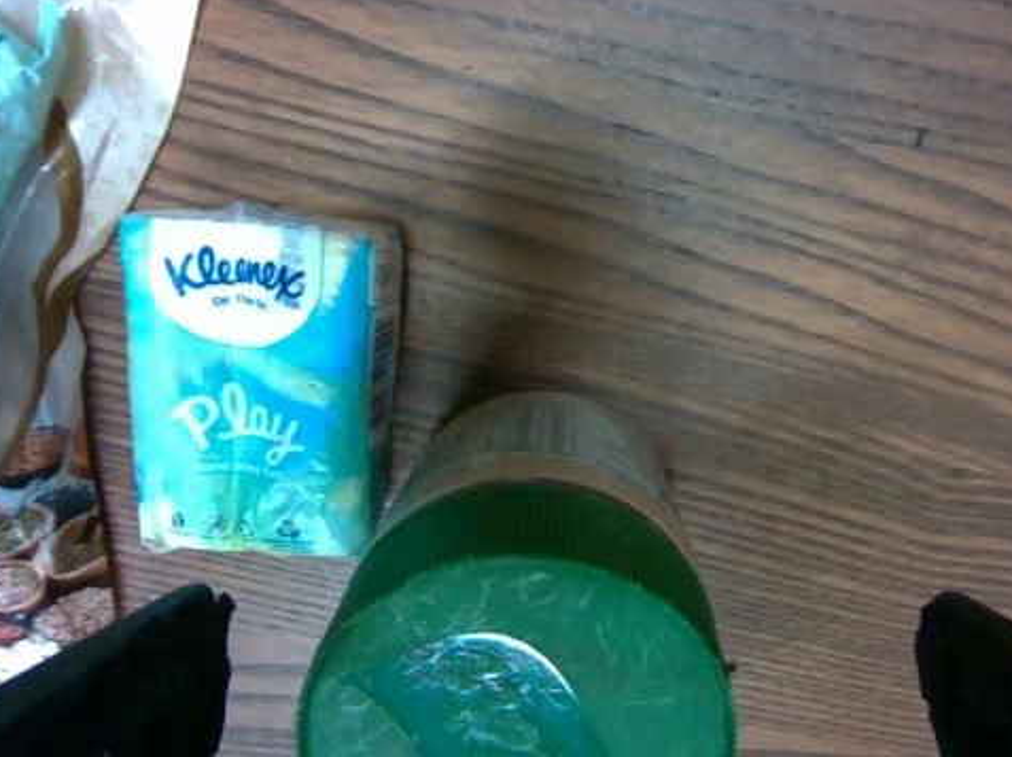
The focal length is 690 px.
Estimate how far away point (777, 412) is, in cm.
17.7
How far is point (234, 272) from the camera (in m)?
0.141
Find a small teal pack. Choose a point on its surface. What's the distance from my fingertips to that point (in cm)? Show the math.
Where the fingertips would meet: at (588, 624), depth ≈ 9.5 cm
Small teal pack: at (259, 283), depth ≈ 14.1 cm
Ahead = object depth - fingertip depth = 14.1 - 9.5 = 4.6 cm
Right of the fingertips ≈ -6.8 cm
Down from the fingertips ≈ -5.3 cm
Total distance = √(ahead² + right² + down²) = √(4.6² + (-6.8)² + (-5.3)²) = 9.8 cm
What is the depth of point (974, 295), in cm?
17.2
